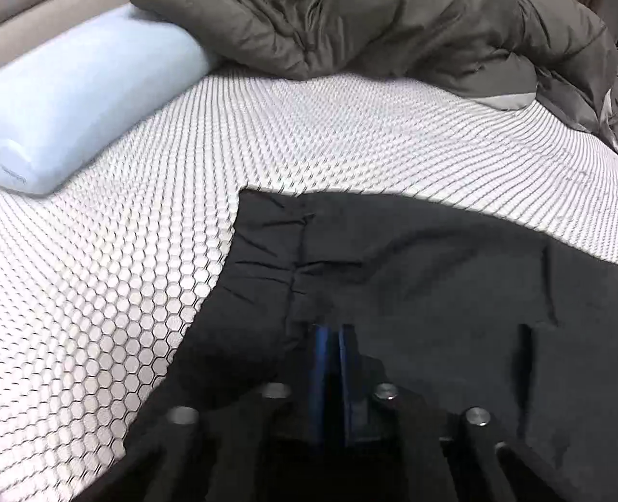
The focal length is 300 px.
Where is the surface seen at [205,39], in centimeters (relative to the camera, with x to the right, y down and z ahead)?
(-16.3, -32.2, 34.9)

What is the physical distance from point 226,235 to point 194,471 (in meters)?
0.16

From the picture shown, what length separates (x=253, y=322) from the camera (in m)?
0.14

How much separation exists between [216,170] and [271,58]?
0.26 m

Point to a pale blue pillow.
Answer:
(64, 98)

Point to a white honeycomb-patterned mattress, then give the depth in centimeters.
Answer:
(339, 137), 28.4 centimeters

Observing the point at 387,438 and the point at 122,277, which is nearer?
the point at 387,438

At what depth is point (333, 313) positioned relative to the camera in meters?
0.14

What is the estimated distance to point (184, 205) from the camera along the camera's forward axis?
212mm

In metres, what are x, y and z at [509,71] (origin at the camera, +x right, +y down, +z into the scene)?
(0.382, -0.363, 0.403)

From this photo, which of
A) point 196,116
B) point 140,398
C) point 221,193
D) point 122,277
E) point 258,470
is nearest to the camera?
point 258,470

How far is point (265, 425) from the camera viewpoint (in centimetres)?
6.3

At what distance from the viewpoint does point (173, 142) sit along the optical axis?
272mm

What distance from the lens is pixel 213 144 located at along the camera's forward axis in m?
0.27

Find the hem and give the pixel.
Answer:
(267, 223)

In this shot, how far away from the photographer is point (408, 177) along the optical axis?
0.25 m

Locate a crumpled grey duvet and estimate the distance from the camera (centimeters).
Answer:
(387,11), 30.8 centimeters

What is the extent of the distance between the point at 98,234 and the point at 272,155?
0.535ft

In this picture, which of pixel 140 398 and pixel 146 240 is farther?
pixel 146 240

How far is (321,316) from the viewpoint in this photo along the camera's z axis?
0.14 metres

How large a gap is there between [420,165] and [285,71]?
261 mm
